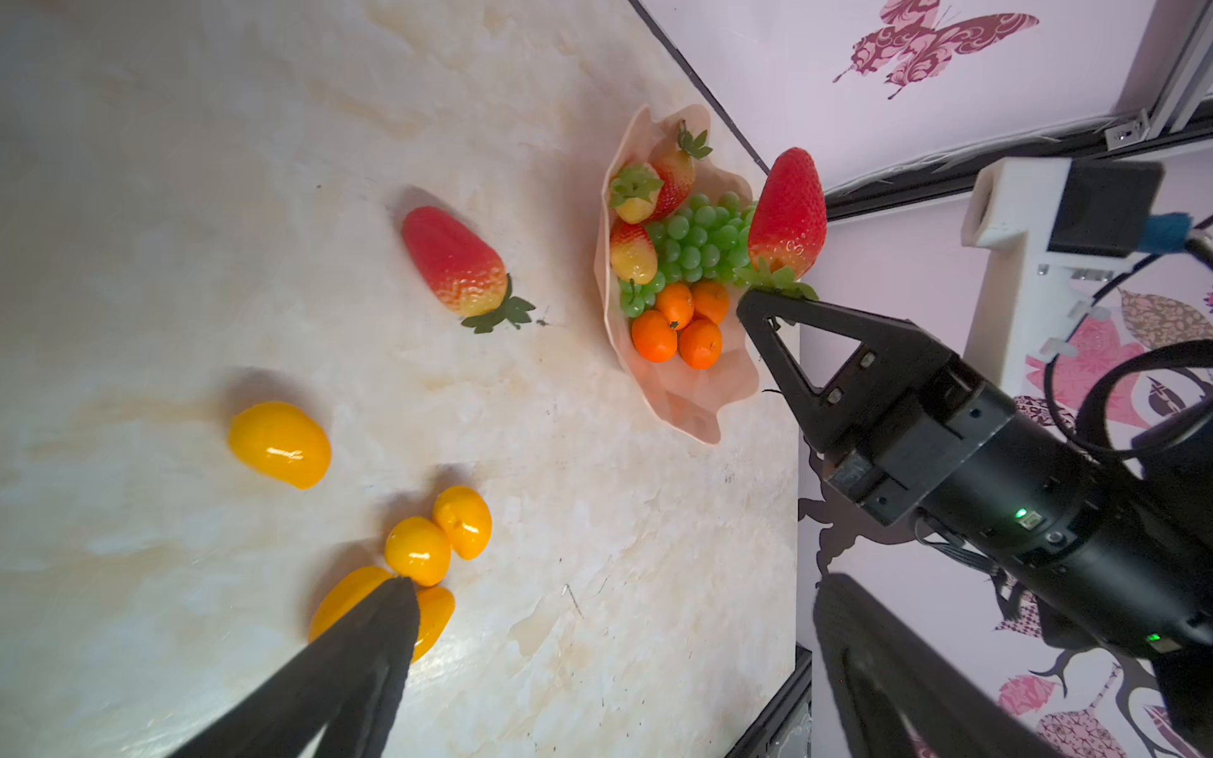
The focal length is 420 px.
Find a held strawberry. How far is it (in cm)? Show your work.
Position in the image: (788, 211)
Opposite edges: (777, 268), (811, 156)
Apparent size = √((811 − 777)² + (268 − 156)²) = 117 px
Real size ≈ 5.5 cm
Depth = focal length × real size ÷ apparent size = 420 × 5.5 ÷ 117 = 19.7 cm
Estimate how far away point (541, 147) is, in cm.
29.7
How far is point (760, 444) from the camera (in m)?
0.592
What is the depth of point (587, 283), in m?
0.329
